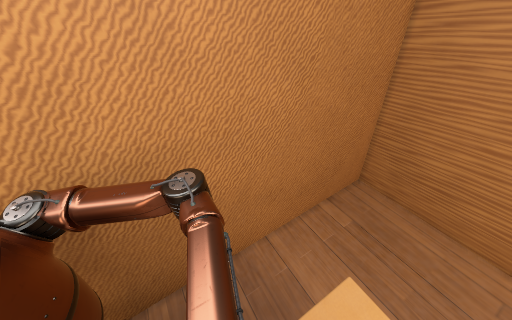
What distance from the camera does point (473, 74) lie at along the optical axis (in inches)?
45.02

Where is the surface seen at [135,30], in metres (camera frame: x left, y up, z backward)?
(0.377, 0.406, -0.634)

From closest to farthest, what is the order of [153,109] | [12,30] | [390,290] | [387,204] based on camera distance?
[12,30]
[153,109]
[390,290]
[387,204]

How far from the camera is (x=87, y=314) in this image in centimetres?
54.5

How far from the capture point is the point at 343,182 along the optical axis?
200.3cm

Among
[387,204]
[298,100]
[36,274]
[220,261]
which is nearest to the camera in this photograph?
[220,261]

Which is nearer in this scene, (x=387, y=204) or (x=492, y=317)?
(x=492, y=317)

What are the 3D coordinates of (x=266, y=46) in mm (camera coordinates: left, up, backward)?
(-46, 496, -884)

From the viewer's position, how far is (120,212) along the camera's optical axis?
462 millimetres

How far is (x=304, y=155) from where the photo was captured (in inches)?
56.48

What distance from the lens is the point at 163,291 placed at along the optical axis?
4.495 feet

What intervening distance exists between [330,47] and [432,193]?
4.566 feet

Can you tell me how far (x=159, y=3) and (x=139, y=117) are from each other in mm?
379

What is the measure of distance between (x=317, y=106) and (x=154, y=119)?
91.7 cm

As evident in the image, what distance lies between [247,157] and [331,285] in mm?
1070

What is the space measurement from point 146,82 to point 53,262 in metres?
0.581

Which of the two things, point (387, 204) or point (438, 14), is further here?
point (387, 204)

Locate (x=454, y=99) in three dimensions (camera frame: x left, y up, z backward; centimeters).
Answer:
(-122.9, 37.5, -125.3)

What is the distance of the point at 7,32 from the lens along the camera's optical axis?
1.672 ft

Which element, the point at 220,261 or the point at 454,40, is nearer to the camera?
the point at 220,261

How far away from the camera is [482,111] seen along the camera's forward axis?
1168mm

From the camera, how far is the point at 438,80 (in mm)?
1285

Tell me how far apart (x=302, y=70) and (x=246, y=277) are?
142.2 cm
